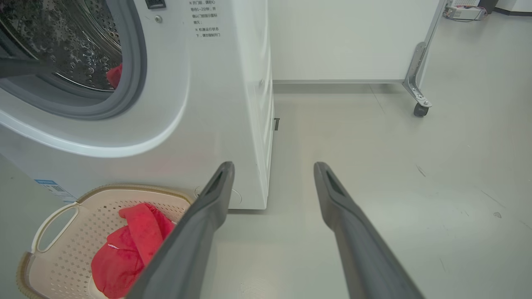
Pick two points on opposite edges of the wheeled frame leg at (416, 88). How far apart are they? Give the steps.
True size ≈ 24.9 cm
Edges: (413, 54), (419, 116)
Size in the image = √((419 − 413)² + (116 − 54)²) = 62 px
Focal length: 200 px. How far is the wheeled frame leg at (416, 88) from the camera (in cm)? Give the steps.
Depth = focal length × true size / size in the image = 200 × 24.9 / 62 = 80.3 cm
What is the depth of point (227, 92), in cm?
29.2
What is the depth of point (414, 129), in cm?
73.1
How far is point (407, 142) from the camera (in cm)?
69.2
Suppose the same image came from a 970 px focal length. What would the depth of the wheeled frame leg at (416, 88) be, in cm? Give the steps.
Depth = focal length × true size / size in the image = 970 × 24.9 / 62 = 389.6 cm
